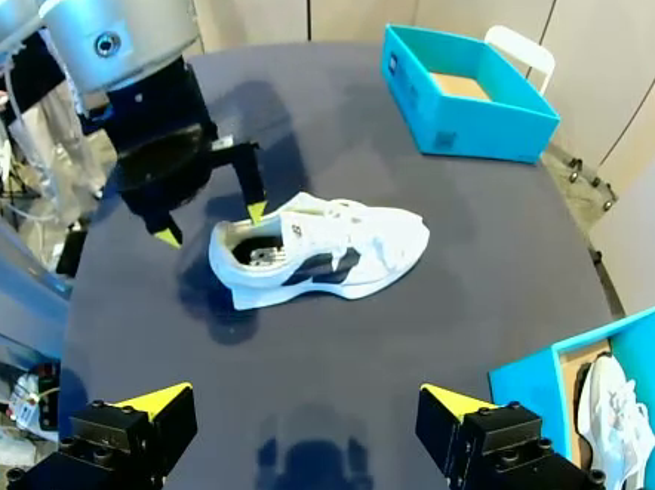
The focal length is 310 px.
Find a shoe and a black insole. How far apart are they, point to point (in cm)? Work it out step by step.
Shoe: pixel (348, 249), depth: about 36.8 cm
Black insole: pixel (266, 242), depth: about 40.1 cm
Offset in the image plane: about 10.4 cm
Depth offset = 40.1 - 36.8 = 3.3 cm
Total distance = sqrt(offset in the image plane^2 + depth offset^2) = sqrt(10.4^2 + 3.3^2) = 10.9 cm
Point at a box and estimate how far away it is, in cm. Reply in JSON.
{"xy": [463, 98], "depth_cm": 41.2}
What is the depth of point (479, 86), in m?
0.67
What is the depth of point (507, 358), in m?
0.37
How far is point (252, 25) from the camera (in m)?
1.40
